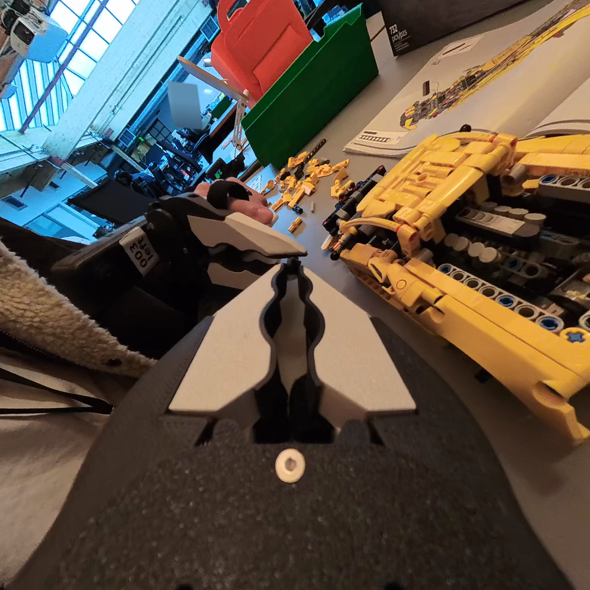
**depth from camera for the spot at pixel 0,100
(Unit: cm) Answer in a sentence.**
The spot at pixel 0,100 lies at roughly 349.9 centimetres from the camera.

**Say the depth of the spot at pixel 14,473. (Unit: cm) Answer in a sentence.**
The camera sees the spot at pixel 14,473 at a depth of 19.2 centimetres.

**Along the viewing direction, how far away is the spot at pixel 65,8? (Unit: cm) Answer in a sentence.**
The spot at pixel 65,8 is at a depth of 388.4 centimetres.

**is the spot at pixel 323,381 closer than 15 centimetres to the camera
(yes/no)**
yes

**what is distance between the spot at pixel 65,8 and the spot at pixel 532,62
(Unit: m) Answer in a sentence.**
The real-world distance between the spot at pixel 65,8 and the spot at pixel 532,62 is approximately 6.829 metres.

